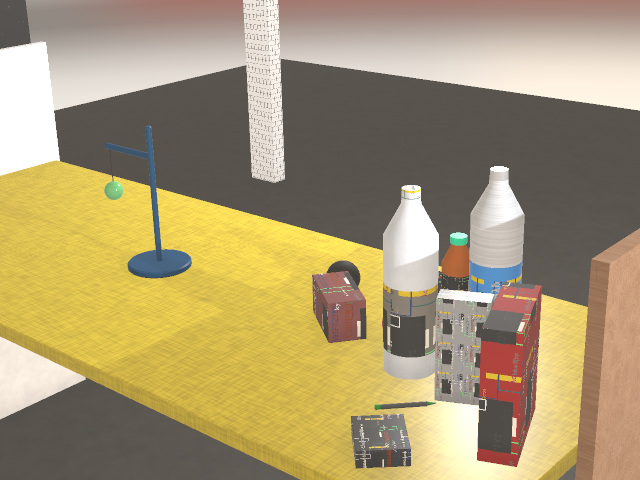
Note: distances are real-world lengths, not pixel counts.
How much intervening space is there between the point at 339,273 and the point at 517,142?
3.839m

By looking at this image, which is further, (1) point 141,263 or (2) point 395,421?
(1) point 141,263

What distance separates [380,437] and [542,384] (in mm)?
332

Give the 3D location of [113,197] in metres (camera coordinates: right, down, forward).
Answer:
(-0.430, -0.088, 2.155)

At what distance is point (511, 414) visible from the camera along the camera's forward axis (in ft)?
4.609

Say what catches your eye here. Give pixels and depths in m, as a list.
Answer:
- box (380, 441): 1.449 m

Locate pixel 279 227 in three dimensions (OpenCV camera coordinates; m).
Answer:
(-0.092, -0.028, 2.357)

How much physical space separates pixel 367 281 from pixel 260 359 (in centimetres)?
37.9

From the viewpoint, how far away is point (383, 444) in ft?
4.729

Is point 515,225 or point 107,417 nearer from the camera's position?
point 515,225

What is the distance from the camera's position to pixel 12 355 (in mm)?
2949

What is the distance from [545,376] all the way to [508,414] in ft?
0.940

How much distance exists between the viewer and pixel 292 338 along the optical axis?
1823 millimetres

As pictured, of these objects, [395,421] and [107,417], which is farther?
[107,417]

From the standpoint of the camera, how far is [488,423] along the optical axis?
1422mm

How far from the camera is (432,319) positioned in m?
1.650

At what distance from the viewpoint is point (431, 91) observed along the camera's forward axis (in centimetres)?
674.4

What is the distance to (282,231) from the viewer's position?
2.332 metres
